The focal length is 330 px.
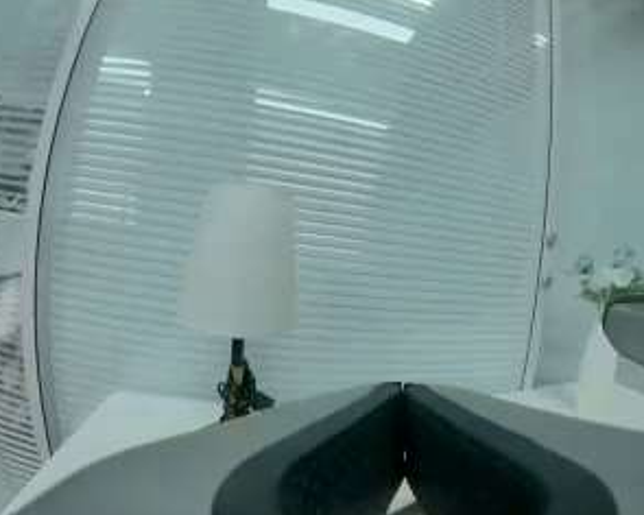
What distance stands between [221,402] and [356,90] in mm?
677

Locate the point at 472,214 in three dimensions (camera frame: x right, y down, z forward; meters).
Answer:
(0.330, -0.092, 0.669)

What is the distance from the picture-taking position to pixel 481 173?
66.3cm

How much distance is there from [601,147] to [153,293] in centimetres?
117.8

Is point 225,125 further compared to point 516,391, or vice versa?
point 516,391

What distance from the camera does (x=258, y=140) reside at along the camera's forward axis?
617 millimetres

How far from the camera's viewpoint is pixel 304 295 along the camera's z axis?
653mm

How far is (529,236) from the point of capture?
0.688m

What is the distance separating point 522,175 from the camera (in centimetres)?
67.3

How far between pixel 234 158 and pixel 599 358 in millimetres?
847

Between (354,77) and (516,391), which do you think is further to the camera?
(516,391)

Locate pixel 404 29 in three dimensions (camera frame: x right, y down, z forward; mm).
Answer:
(164, -510, 616)

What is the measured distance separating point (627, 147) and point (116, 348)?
144.0 cm

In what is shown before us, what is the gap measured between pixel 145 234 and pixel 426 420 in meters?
0.648

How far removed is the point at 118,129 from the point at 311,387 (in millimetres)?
628

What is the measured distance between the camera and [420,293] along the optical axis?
2.208ft

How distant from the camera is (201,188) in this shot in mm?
618

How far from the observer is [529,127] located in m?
0.664

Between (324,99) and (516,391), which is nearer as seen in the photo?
(324,99)

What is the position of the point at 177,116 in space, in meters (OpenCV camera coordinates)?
(-0.285, -0.260, 0.598)

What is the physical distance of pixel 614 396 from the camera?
2.036 ft
